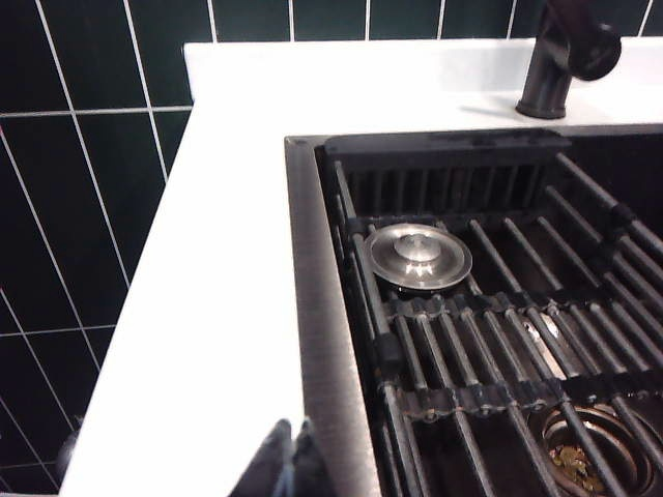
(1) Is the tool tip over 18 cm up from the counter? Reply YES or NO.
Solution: NO
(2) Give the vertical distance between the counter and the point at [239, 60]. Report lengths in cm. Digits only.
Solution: 4.0
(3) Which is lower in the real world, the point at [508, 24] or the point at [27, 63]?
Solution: point at [27, 63]
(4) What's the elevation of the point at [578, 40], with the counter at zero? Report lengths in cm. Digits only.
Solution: 8.6
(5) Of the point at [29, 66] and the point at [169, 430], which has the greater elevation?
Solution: point at [29, 66]
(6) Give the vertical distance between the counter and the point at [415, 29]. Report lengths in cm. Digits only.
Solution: 6.7
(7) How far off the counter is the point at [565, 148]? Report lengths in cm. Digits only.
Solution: 0.0
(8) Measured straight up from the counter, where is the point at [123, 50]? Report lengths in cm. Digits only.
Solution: 4.9
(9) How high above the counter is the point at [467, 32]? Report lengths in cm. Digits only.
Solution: 6.4
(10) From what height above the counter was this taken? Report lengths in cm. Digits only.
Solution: 16.2
